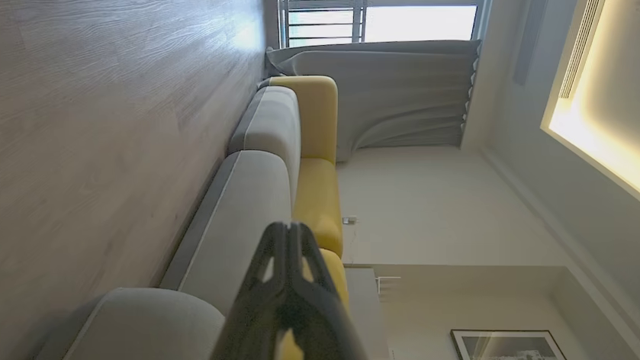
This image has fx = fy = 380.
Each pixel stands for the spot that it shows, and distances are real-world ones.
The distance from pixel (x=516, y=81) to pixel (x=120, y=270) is 3.93 m.
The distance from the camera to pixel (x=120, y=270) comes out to 0.91 m.
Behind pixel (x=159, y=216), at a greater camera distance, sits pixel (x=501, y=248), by 1.55 m.
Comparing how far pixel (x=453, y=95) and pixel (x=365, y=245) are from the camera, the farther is pixel (x=453, y=95).
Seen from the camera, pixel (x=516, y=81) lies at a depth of 3.76 m.
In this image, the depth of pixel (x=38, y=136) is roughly 0.63 m.
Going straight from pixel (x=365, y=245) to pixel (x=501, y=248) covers 0.98 m.
